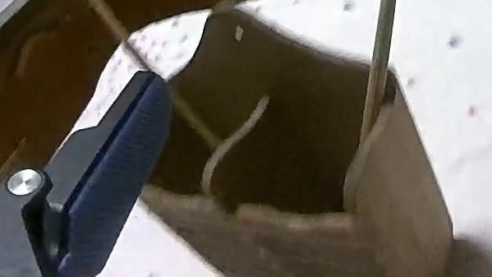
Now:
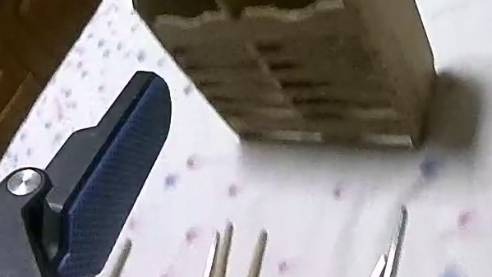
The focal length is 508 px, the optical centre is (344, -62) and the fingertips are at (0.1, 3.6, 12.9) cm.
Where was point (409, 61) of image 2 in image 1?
[425, 246]
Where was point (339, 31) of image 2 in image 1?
[349, 240]
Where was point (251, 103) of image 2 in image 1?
[249, 267]
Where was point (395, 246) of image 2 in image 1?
out of view
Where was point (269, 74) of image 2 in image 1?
[270, 255]
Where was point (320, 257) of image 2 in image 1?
out of view
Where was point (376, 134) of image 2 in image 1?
out of view
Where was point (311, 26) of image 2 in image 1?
[317, 235]
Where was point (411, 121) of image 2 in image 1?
out of view
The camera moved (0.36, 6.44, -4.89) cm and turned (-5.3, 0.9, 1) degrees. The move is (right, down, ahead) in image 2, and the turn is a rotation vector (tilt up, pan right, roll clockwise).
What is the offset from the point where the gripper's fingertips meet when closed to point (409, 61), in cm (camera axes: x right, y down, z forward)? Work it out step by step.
Match in image 1: (425, 246)
Lens distortion: too large to triangulate
Depth by eye ≈ 28.3 cm
Right of the camera ≈ 3.7 cm
Down from the camera ≈ 7.0 cm
From the fingertips = (right, down, depth) - fingertips = (3.7, 7.0, 28.3) - (0.1, 3.6, 12.9) = (3.6, 3.4, 15.4) cm
Between the fingers? no
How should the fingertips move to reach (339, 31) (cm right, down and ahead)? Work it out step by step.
Match in image 1: (349, 240)
Lens distortion: too large to triangulate
Depth by eye ≈ 24.4 cm
Right of the camera = (x - centre x) * depth / focal length = (339 - 344) * 24.4 / 508 = -0.2 cm
Down from the camera = (y - centre y) * depth / focal length = (31 - (-62)) * 24.4 / 508 = 4.5 cm
From the fingertips = (right, down, depth) - fingertips = (-0.2, 4.5, 24.4) - (0.1, 3.6, 12.9) = (-0.3, 0.9, 11.5) cm
Between the fingers? no
